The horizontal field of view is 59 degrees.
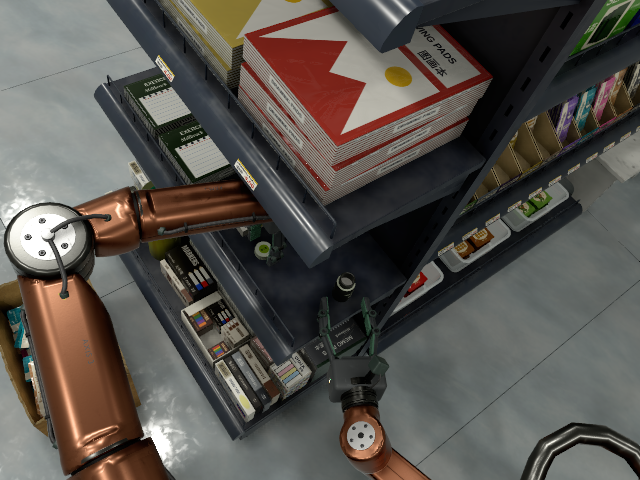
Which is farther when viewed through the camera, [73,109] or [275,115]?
[73,109]

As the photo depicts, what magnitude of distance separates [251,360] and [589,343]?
1142mm

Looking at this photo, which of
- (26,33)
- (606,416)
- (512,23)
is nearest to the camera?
(512,23)

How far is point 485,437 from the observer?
1643 mm

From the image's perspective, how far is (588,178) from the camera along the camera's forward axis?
2.073 metres

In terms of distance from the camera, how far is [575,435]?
258 mm

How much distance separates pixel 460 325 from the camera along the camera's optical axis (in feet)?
5.966

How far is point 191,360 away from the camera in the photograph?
1507mm

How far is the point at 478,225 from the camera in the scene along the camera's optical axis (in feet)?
4.317

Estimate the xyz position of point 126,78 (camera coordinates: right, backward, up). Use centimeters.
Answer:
(-46.2, -135.0, 38.5)

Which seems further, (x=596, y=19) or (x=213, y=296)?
(x=213, y=296)

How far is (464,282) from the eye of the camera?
1772 millimetres

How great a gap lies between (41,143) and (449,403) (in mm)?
1566

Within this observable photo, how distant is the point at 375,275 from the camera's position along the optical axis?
46.74 inches

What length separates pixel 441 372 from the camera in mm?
1724

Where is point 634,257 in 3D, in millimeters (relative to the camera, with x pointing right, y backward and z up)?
(1160, -2087, -65)

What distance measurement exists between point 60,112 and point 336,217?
62.85 inches

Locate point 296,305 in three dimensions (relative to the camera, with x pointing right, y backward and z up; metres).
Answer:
(-0.047, -1.121, -0.130)

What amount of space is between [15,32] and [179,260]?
4.187 feet

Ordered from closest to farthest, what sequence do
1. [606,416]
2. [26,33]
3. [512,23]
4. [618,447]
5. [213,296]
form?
[618,447] < [512,23] < [213,296] < [606,416] < [26,33]

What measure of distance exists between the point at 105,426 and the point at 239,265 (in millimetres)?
505

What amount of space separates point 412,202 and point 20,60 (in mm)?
1870
